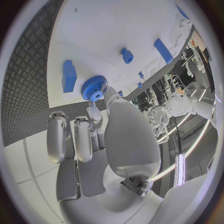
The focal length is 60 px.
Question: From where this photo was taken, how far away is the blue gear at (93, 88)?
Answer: 12 cm

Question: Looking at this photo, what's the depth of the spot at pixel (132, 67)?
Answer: 14 cm

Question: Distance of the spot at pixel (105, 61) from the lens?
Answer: 9 cm

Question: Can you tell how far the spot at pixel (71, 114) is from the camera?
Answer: 20 cm

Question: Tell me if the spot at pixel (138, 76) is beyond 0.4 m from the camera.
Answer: nope

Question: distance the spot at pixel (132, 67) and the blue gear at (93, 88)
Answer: 11 cm

